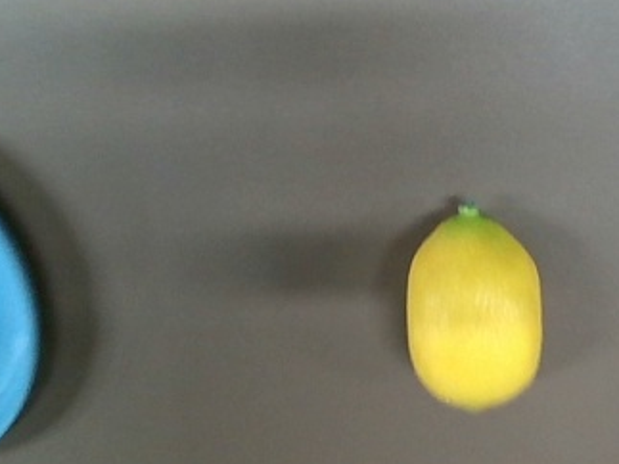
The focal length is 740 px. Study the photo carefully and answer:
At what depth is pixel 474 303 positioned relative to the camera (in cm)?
29.0

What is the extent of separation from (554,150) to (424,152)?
5.9cm

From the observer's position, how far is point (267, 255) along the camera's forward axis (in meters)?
0.365

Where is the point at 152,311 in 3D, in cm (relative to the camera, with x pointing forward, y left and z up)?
(38.8, 7.7, -4.0)

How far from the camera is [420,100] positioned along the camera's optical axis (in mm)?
325

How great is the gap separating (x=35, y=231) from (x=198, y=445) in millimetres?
138

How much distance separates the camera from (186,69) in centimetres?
34.4

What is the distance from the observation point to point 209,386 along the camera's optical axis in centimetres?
39.6

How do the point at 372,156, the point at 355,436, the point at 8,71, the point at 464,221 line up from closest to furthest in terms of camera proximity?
1. the point at 464,221
2. the point at 372,156
3. the point at 8,71
4. the point at 355,436

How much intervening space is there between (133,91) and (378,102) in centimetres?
11.2

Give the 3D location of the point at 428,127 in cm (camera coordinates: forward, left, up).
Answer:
(32.8, -5.3, 4.7)

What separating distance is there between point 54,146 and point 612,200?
0.854 feet

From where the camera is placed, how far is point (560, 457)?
36.7 cm

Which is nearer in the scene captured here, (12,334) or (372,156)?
(372,156)

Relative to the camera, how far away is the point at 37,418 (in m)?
0.424

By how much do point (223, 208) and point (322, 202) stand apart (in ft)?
0.157

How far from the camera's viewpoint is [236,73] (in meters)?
0.340

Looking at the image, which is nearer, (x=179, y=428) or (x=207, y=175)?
(x=207, y=175)

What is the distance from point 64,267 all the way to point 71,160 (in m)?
0.056

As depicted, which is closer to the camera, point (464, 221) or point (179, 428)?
point (464, 221)

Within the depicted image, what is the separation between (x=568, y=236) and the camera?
330mm

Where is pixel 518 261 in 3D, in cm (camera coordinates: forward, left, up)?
(30.0, -8.7, -1.2)

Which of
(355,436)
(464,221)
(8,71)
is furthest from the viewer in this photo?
(355,436)
